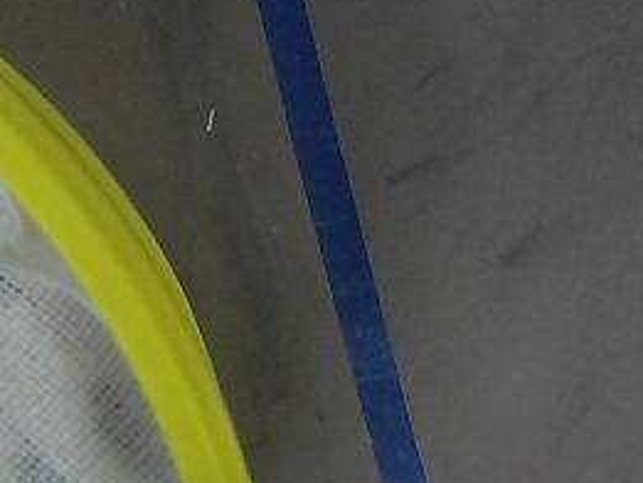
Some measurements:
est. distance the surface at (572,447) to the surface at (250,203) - 93 mm
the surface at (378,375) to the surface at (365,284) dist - 21 mm
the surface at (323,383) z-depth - 260 mm
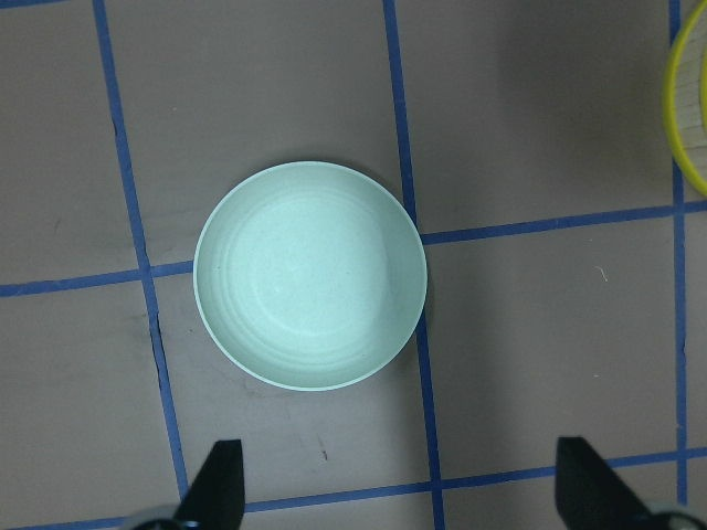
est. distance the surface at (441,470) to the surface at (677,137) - 369 mm
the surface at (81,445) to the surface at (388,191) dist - 374 mm
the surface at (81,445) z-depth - 482 mm
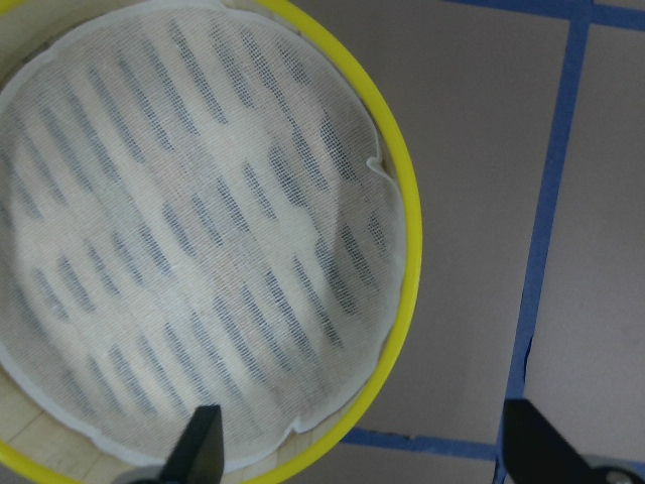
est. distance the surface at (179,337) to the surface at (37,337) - 70 mm
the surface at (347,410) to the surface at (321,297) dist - 53 mm
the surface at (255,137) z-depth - 219 mm
